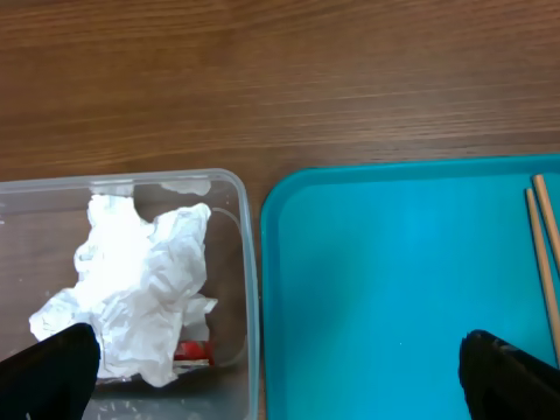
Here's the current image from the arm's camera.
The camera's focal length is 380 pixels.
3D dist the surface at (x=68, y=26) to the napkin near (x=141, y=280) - 28.0 cm
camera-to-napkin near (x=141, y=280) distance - 32.4 cm
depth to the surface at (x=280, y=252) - 35.2 cm
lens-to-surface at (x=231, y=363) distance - 35.0 cm
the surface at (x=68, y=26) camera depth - 39.1 cm
